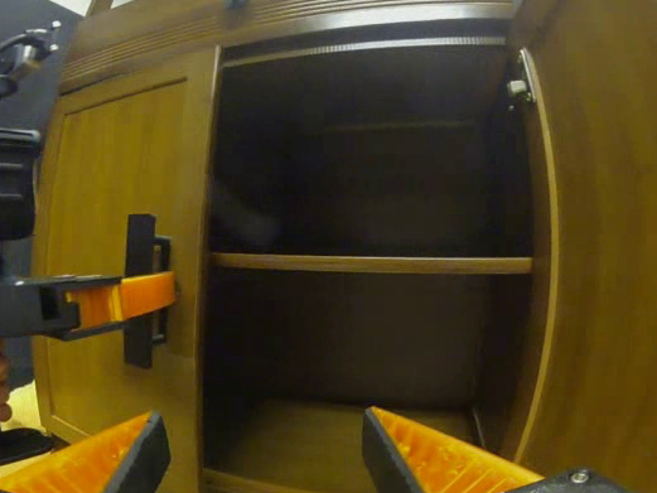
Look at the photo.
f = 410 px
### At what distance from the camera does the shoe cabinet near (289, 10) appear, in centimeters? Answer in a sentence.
From where the picture was taken, the shoe cabinet near (289, 10) is about 35 cm away.

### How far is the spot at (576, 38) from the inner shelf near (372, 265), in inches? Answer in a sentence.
The spot at (576, 38) and the inner shelf near (372, 265) are 9 in apart.

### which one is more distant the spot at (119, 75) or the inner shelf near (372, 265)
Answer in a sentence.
Depth comparison of the spot at (119, 75) and the inner shelf near (372, 265): the farther is the spot at (119, 75).

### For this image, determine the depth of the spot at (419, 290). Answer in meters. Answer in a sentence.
The spot at (419, 290) lies at roughly 0.68 m from the camera.

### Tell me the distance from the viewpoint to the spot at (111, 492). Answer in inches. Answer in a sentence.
The camera sees the spot at (111, 492) at a depth of 3 in.

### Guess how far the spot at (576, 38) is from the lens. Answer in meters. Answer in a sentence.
The estimated depth of the spot at (576, 38) from the camera is 0.18 m.

